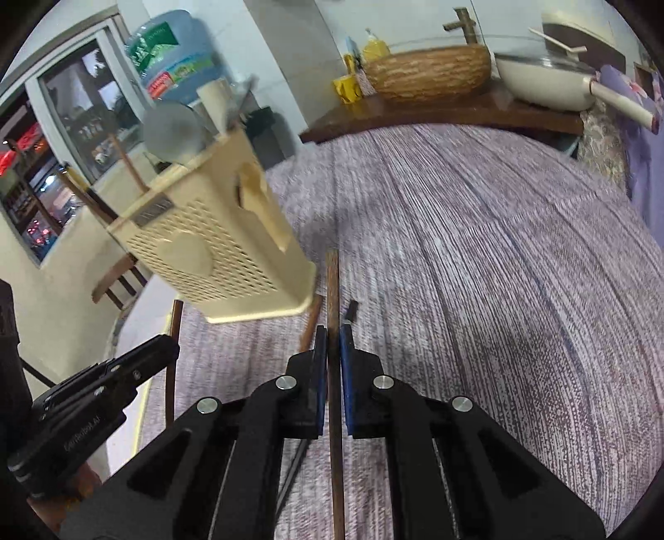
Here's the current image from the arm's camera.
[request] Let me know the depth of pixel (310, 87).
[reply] 70.3 centimetres.
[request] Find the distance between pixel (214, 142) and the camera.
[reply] 12.7 centimetres.
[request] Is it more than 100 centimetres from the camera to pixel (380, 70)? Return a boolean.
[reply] False
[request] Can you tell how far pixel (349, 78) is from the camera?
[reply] 73.7 centimetres.
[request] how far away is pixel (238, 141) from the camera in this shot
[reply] 14.9 centimetres.
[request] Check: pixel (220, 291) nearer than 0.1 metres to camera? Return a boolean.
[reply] False
